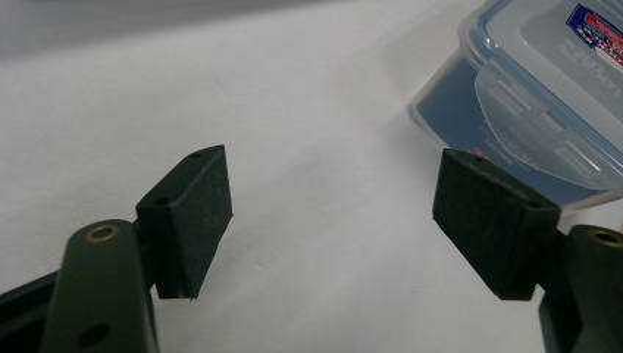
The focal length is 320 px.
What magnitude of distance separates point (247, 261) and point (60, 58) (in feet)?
0.44

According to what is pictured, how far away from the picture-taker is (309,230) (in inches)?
6.13

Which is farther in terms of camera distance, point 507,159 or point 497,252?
point 507,159

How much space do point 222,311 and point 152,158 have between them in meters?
0.07

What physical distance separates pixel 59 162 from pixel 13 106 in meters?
0.03

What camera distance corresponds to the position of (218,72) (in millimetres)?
181

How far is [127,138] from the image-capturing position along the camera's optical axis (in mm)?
146

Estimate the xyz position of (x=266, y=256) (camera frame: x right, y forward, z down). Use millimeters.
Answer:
(-20, 143, 36)

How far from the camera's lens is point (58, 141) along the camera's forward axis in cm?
13.6

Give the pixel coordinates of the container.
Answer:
(539,96)

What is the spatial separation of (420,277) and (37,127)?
19.1 cm

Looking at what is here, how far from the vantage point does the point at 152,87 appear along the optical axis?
162 millimetres

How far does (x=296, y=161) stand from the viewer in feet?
0.56

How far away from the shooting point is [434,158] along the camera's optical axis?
0.21 m

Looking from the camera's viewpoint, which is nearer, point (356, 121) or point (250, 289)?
point (250, 289)

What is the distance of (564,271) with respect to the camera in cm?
6.5

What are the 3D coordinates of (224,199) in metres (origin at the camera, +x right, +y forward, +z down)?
(-0.029, 0.104, 0.007)

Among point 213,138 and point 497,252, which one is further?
point 213,138
